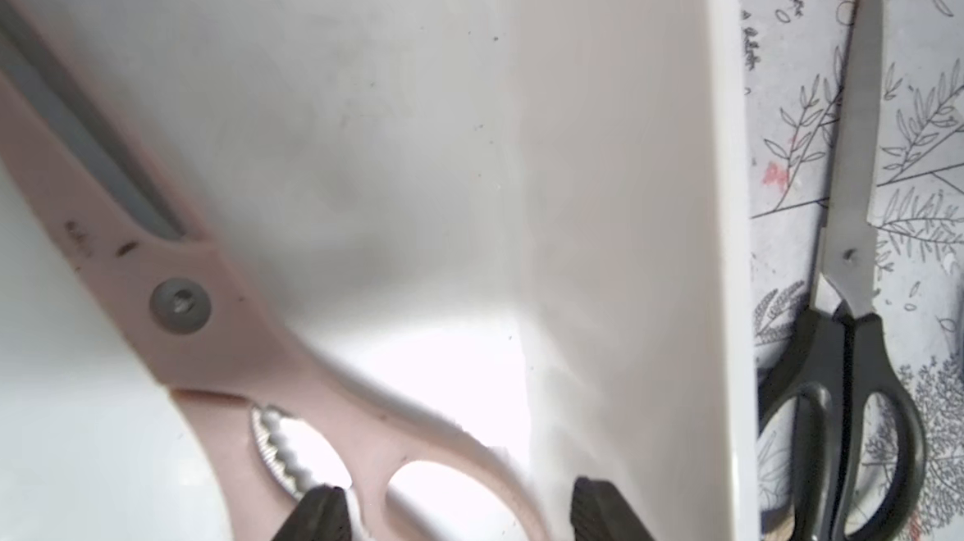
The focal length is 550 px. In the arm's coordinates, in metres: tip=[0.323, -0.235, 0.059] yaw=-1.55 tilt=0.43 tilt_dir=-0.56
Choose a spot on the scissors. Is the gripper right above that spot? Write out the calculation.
Scissors: pixel (833, 369)
Spot straight below the gripper: (409, 386)
Gap right in the image ≈ 0.128 m
Gap up in the image ≈ -0.007 m (measured in the arm's xy plane; from this camera angle, the point appears above the landing spot)
Image right, in the arm's axes = (cos(yaw), sin(yaw)) = (cos(-1.55), sin(-1.55)) = (0.021, -1.000)
Image up, in the arm's axes = (-sin(yaw), cos(yaw)) = (1.000, 0.021)
Move = gap right * image right + gap up * image up = 0.128 * (0.021, -1.000) + (-0.007) * (1.000, 0.021) = (-0.004, -0.128) m
Target = tip + move = (0.323, -0.235) + (-0.004, -0.128) = (0.319, -0.363) m
Distance to move = sqrt((-0.004)^2 + (-0.128)^2) = 0.128 m
Lined up (within 0.02 m)? 0.128 >= 0.02, so no
